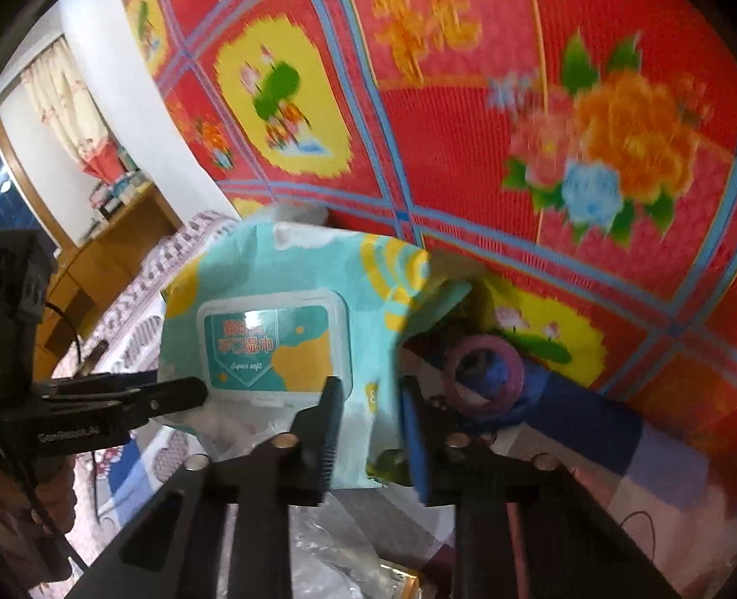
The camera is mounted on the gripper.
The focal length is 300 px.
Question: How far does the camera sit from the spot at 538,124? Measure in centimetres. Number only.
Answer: 6.9

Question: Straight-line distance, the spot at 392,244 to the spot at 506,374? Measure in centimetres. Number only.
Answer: 9.7

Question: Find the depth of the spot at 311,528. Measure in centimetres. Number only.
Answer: 12.4

